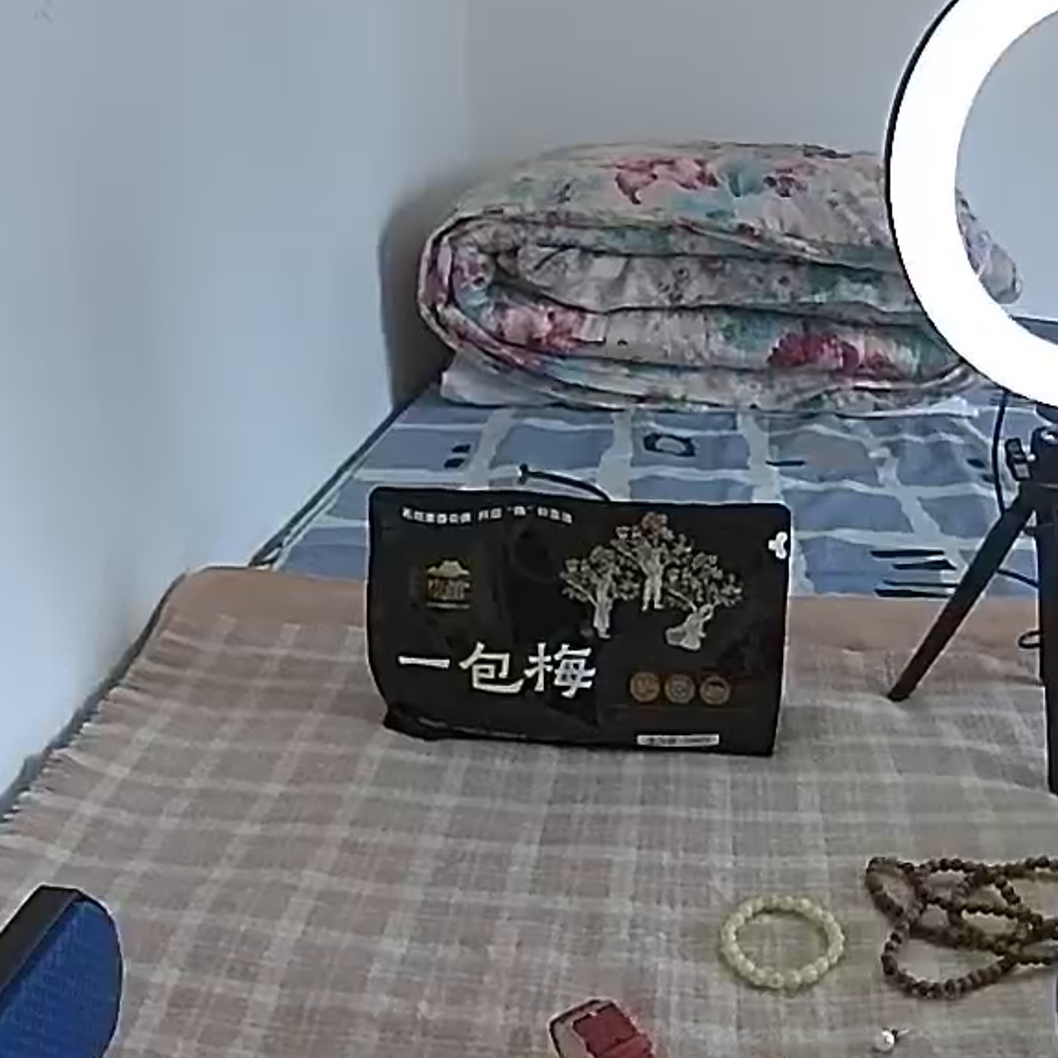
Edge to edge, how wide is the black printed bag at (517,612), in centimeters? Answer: roughly 14.2 centimeters
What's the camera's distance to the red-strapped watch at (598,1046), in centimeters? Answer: roughly 37.5 centimeters
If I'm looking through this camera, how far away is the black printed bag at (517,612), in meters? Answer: roughly 0.638 meters
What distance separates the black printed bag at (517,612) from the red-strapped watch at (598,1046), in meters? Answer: roughly 0.303 meters
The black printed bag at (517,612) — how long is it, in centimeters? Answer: roughly 23.4 centimeters
